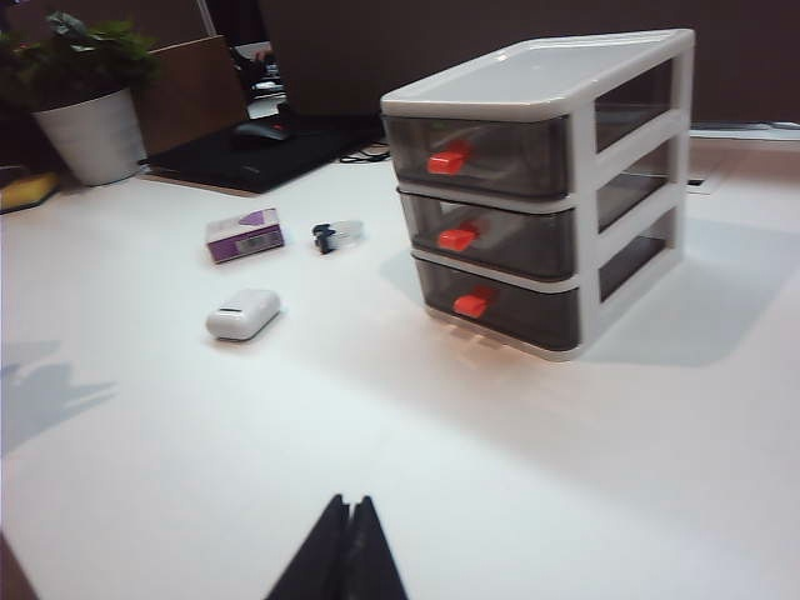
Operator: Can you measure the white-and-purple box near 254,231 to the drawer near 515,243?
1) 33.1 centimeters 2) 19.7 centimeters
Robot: 1
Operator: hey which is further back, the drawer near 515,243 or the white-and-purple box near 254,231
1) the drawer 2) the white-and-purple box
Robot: 2
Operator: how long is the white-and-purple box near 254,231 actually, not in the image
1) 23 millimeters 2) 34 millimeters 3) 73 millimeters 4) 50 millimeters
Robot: 3
